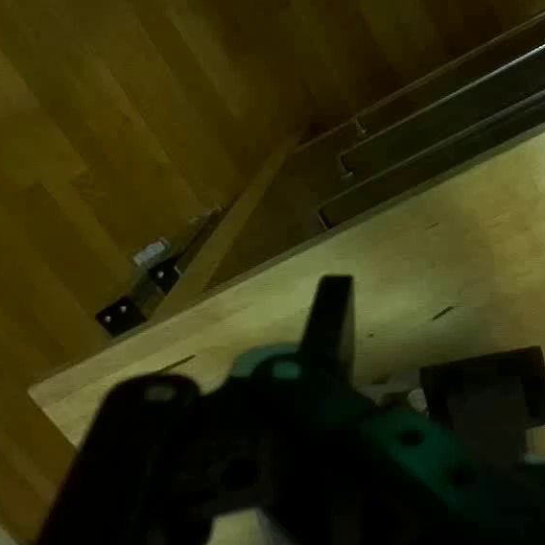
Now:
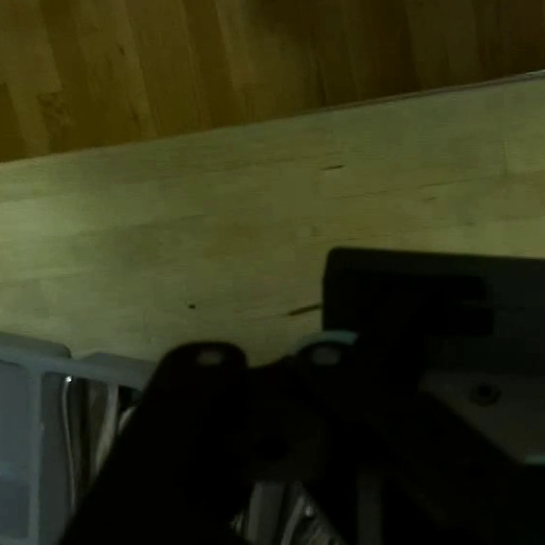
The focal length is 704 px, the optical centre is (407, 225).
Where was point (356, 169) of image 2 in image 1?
[447, 222]
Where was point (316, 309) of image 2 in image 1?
[449, 310]
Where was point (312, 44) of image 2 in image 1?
[286, 56]
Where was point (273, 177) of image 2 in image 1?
[397, 243]
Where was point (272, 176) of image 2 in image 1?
[396, 243]
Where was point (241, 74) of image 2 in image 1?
[236, 102]
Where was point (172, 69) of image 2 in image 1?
[176, 118]
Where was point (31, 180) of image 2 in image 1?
[243, 297]
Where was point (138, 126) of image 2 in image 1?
[165, 175]
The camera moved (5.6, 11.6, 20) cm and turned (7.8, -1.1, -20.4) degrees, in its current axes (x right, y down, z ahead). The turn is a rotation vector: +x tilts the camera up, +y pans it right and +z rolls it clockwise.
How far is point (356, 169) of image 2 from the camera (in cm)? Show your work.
In image 1: (447, 222)
Lens distortion: small
With the camera's turn undone = (447, 222) rotated by (-7.8, 1.1, 20.4) degrees = (442, 333)
Disparity in y = 333 − 169 = 164 px
Pixels from centre = 333 − 225 = 108 px
Depth = (focal length × move down − pixels from centre × move ahead) / disparity = (704 × 11.6 − 108 × 20) / 164 = (8166.4 − 2160) / 164 = 6006.4 / 164 = 36.6 cm
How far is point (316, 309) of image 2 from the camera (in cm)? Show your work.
In image 1: (449, 310)
Lens distortion: small
With the camera's turn undone = (449, 310) rotated by (-7.8, 1.1, 20.4) degrees = (413, 420)
Disparity in y = 420 − 309 = 111 px
Pixels from centre = 420 − 225 = 195 px
Depth = (focal length × move down − pixels from centre × move ahead) / disparity = (704 × 11.6 − 195 × 20) / 111 = (8166.4 − 3900) / 111 = 4266.4 / 111 = 38.4 cm
